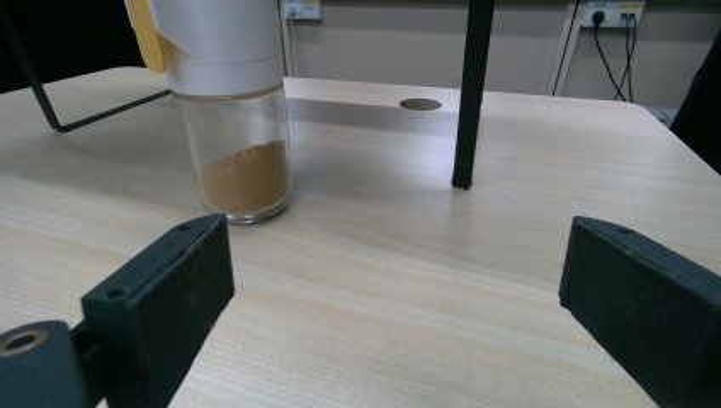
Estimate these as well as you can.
Q: Depth reading at the spot at (347,189)?
(A) 12.0 centimetres
(B) 19.2 centimetres
(C) 30.5 centimetres
A: C
Q: Checking: how far is the spot at (439,172) from my camera right now?
(A) 33.3 centimetres
(B) 66.9 centimetres
(C) 16.6 centimetres
A: A
Q: What's the range from the camera to the spot at (432,199)?
(A) 29.3 centimetres
(B) 17.3 centimetres
(C) 49.6 centimetres
(D) 84.0 centimetres
A: A
Q: Which is nearer to us in this shot, the spot at (391,19) or the spot at (249,220)?
(A) the spot at (391,19)
(B) the spot at (249,220)
A: B
Q: Length of the straight line joining the spot at (391,19) and the spot at (432,199)?
(A) 127.7 centimetres
(B) 35.3 centimetres
(C) 67.2 centimetres
A: A
